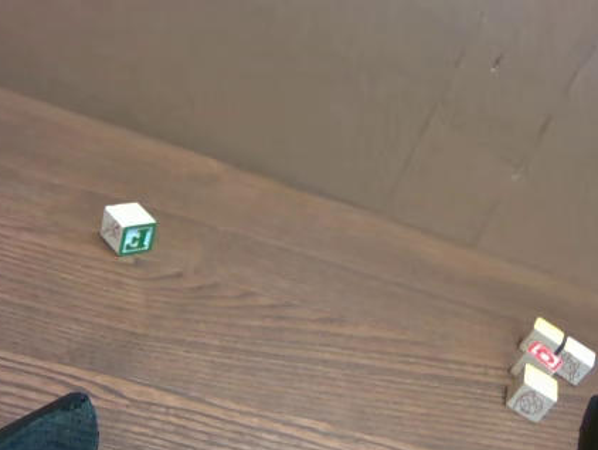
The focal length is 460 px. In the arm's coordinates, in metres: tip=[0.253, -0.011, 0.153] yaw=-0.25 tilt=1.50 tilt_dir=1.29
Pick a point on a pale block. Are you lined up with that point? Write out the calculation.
Pale block: at (533, 388)
Where the gripper would land if lowered straight down: below the image
Error right in the image ≈ 0.231 m
Error up in the image ≈ 0.207 m
Image right, in the arm's axes = (cos(yaw), sin(yaw)) = (cos(-0.25), sin(-0.25)) = (0.969, -0.247)
Image up, in the arm's axes = (-sin(yaw), cos(yaw)) = (0.247, 0.969)
Move = error right * image right + error up * image up = 0.231 * (0.969, -0.247) + 0.207 * (0.247, 0.969) = (0.275, 0.144) m
Goal = tip + move = (0.253, -0.011) + (0.275, 0.144) = (0.528, 0.133) m
Length of the move = sqrt(0.275^2 + 0.144^2) = 0.310 m
Lined up (within 0.02 m)? 0.310 >= 0.02, so no
